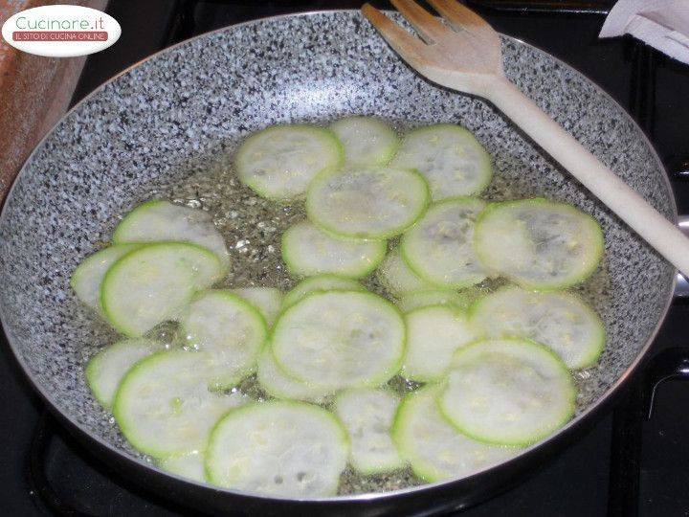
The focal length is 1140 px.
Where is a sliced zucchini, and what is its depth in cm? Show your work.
Location: (278, 451)
Edge pixels: (208, 451), (347, 451)
Apparent span = 347 - 208 = 139 px
Real span ≈ 5.5 cm
Depth = focal length · real span / apparent span = 1140 · 5.5 / 139 = 45.1 cm
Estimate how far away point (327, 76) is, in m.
0.60
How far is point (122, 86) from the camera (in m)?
0.56
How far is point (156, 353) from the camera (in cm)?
48.0
